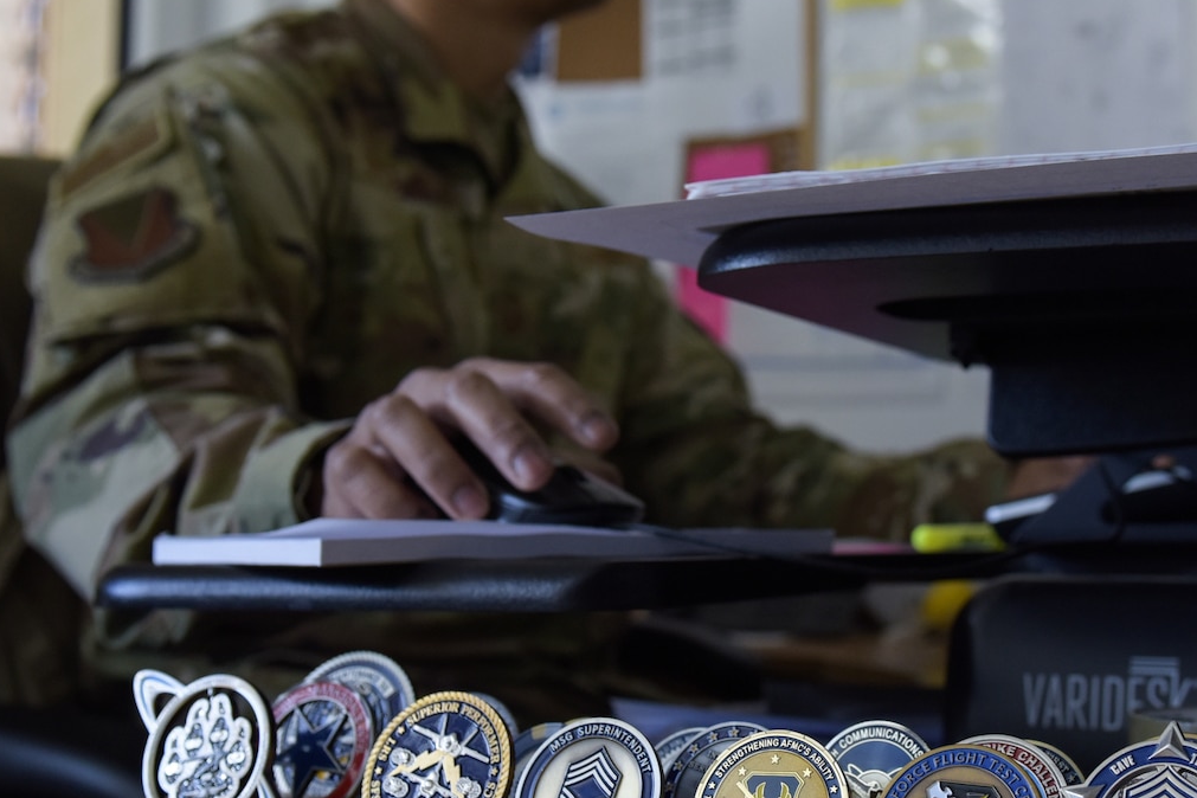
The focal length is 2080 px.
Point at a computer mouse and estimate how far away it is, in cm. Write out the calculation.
Location: (552, 494)
Edge pixels: (452, 449), (639, 517)
Apparent span = sqrt((639 - 452)^2 + (517 - 449)^2) = 199 px
Real span ≈ 7.9 cm
Distance = focal length * real span / apparent span = 2080 * 7.9 / 199 = 82.6 cm
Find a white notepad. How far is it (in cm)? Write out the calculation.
Location: (459, 546)
Edge pixels: (152, 551), (829, 541)
Apparent span = sqrt((829 - 152)^2 + (551 - 541)^2) = 677 px
Real span ≈ 24.6 cm
Distance = focal length * real span / apparent span = 2080 * 24.6 / 677 = 75.6 cm
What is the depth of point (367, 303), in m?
1.462
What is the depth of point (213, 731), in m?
0.737
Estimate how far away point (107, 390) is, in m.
1.158
